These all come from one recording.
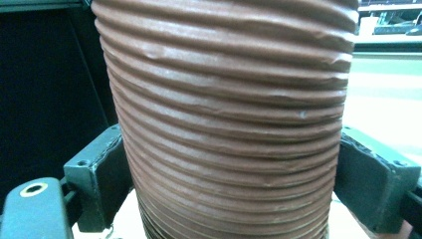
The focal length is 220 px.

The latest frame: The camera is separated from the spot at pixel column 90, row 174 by 7 centimeters.
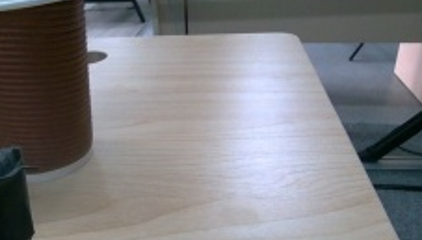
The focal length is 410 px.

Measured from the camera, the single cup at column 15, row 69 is 21 centimeters away.
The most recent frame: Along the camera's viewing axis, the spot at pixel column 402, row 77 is 206 centimeters out.
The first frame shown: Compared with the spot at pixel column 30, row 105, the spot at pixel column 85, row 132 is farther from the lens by 27 centimeters.
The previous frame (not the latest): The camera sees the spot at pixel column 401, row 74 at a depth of 112 centimeters.
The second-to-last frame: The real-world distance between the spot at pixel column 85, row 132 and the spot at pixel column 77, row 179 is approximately 128 centimeters.
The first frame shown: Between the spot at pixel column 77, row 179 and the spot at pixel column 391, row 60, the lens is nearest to the spot at pixel column 77, row 179.
